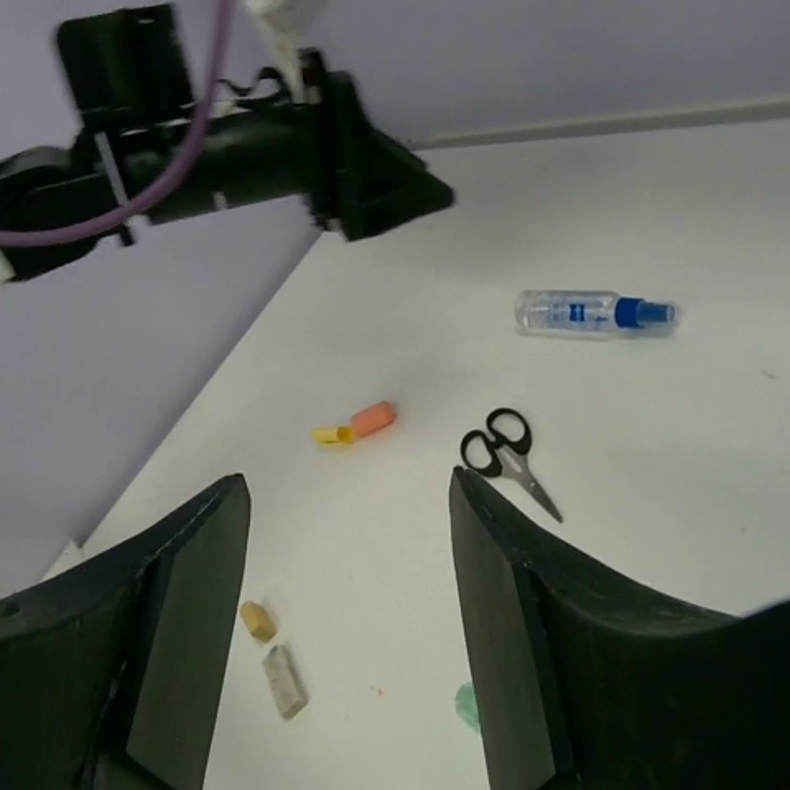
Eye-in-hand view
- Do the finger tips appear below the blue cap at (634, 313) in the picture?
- Yes.
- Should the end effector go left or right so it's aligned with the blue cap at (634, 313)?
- Hmm, right.
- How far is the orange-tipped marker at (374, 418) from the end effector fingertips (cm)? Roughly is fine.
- 45 centimeters in a straight line.
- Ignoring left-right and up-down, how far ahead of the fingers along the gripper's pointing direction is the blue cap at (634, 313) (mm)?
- Estimated 272 millimeters.
